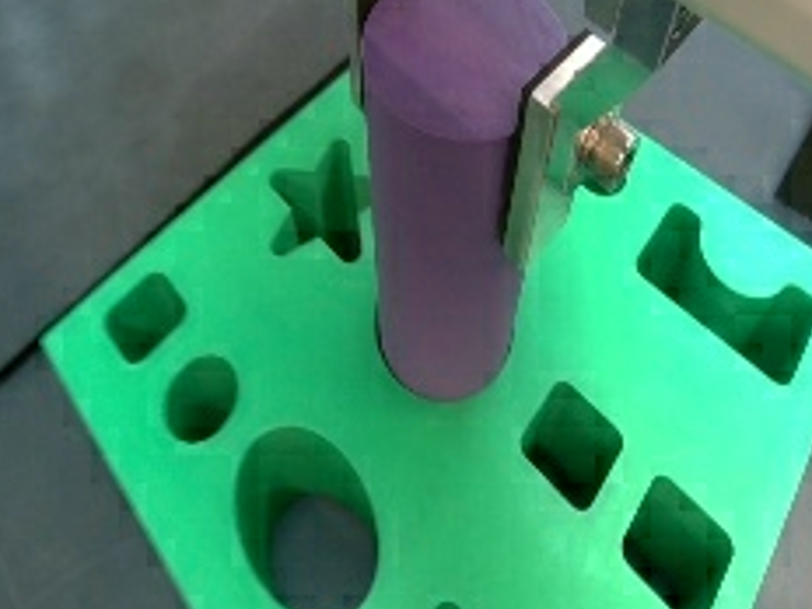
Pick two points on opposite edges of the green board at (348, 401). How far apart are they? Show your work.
Real size ≈ 27.0 cm
Edges: (46, 343), (795, 489)
Apparent size = √((795 − 46)² + (489 − 343)²) = 763 px
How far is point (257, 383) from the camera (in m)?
0.199
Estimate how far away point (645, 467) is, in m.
0.181
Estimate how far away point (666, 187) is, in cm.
23.9
